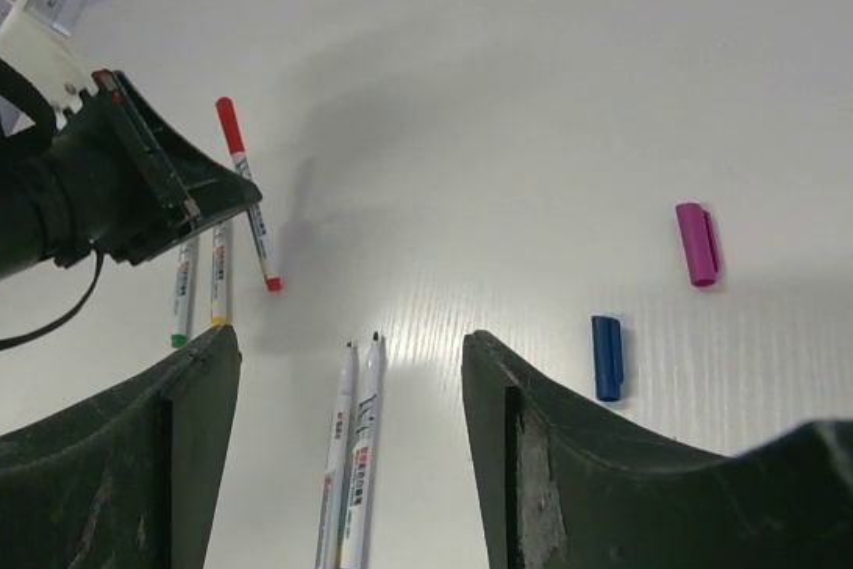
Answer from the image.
How far does the purple cap at [694, 218] sit to either side of the jaws?
right: 157 millimetres
How far should the end effector advance along its axis to be level with the purple cap at [694, 218]?
approx. 124 millimetres
left or right to line up w/ the pen at [325, 565]?
left
How much left-right adjustment before the fingers are lined up with the blue cap at [606, 338]?
right: 113 millimetres
